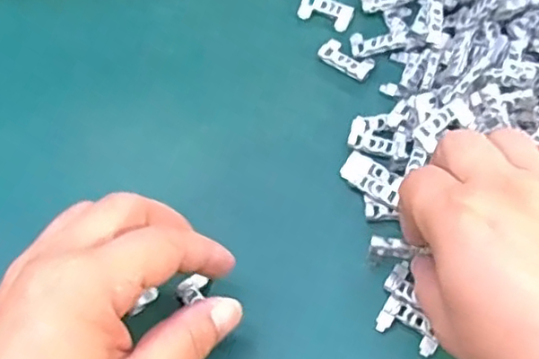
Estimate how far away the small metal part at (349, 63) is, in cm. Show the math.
Opposite edges: (320, 46), (369, 73)
Actual size ≈ 3.1 cm
Size in pixels = √((369 - 320)² + (73 - 46)²) = 56 px
Focal length ≈ 630 px
Depth = focal length · actual size / size in pixels = 630 · 3.1 / 56 = 34.9 cm
